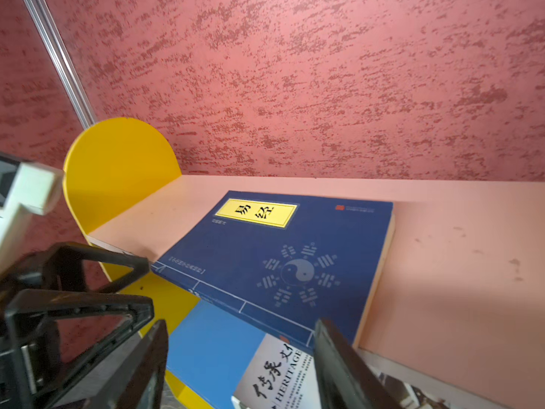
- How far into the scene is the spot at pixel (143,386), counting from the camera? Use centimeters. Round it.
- 7 centimeters
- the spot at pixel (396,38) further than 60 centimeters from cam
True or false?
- false
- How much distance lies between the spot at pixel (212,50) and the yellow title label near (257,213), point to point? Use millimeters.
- 304 millimeters
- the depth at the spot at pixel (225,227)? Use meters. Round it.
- 0.26 meters
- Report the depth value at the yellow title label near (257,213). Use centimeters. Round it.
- 27 centimeters
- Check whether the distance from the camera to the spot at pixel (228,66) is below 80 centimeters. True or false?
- true
